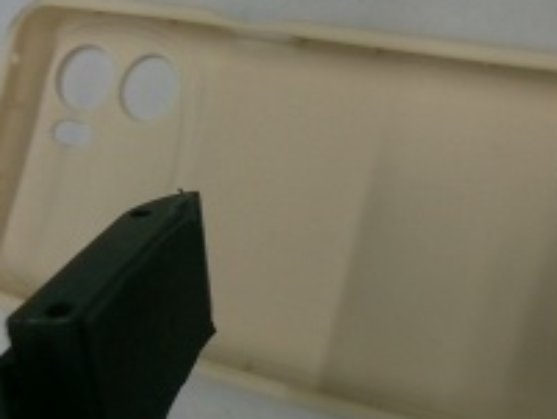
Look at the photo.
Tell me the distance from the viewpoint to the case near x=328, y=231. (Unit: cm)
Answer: Depth: 14.1 cm.
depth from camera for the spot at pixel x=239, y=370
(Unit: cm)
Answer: Looks like 14.2 cm.
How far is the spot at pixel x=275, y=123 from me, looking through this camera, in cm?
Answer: Close to 15.0 cm.
